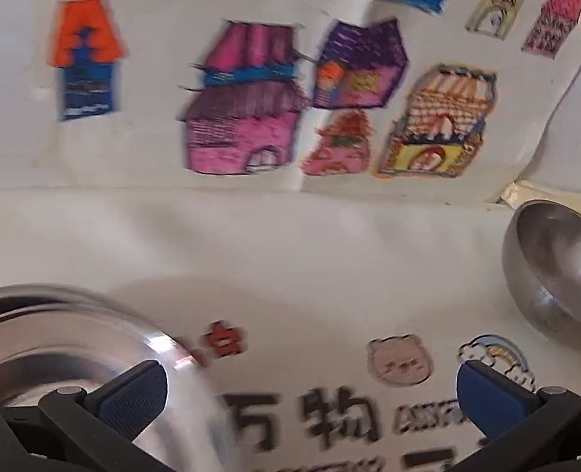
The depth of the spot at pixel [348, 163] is 32.1 centimeters.
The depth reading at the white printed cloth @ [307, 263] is 28.4 centimeters.
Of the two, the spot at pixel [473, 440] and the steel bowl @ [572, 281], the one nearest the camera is the spot at pixel [473, 440].
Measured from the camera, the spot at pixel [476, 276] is 30.8 centimeters away.
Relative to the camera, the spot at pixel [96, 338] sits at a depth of 19.0 centimeters.
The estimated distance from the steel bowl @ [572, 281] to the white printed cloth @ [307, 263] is 20.4 centimeters.
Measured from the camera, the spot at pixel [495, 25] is 25.5 centimeters away.
